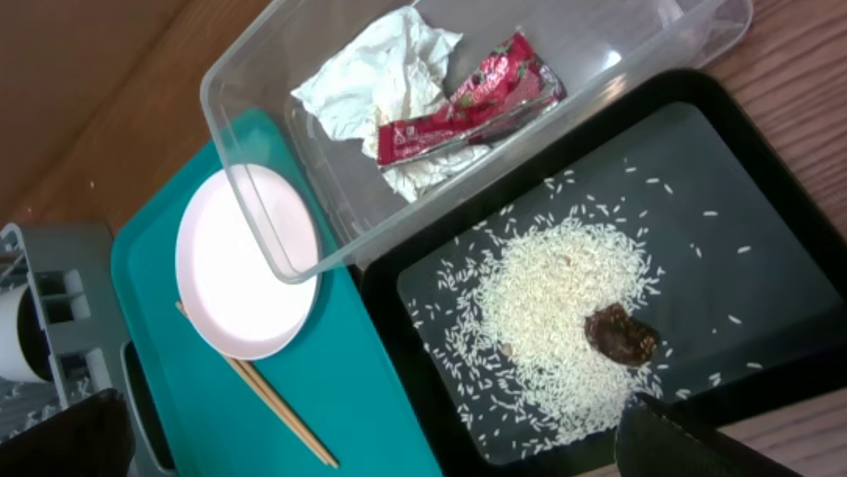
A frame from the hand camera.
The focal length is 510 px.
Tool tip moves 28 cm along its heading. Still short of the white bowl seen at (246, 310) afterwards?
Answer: Yes.
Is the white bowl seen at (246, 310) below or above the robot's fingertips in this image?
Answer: In the image, the white bowl seen at (246, 310) is above the robot's fingertips.
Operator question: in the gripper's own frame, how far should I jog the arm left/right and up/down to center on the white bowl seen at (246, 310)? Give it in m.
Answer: Shift 0.128 m left and 0.209 m down.
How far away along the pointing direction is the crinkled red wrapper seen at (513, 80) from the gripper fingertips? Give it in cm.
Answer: Still 29.2 cm.
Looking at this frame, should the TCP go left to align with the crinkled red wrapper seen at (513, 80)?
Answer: No.
